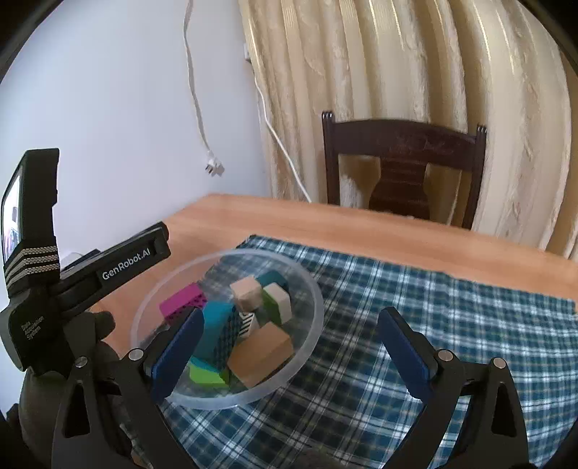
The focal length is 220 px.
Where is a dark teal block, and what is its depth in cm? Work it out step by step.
Position in the image: (271, 277)
Opposite edges: (259, 276), (288, 284)
Size in pixels = √((288 − 259)² + (284 − 276)²) = 30 px
Actual size ≈ 3.6 cm
Depth = focal length × actual size ÷ size in pixels = 220 × 3.6 ÷ 30 = 26.4 cm
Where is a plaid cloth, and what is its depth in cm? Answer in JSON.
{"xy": [348, 404], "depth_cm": 14.7}
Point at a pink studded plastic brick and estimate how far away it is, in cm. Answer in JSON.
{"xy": [191, 295], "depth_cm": 24.1}
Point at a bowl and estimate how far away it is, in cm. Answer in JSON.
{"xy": [215, 271], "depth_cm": 32.5}
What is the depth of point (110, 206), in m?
0.429
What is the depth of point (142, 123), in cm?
43.7
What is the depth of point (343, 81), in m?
0.475
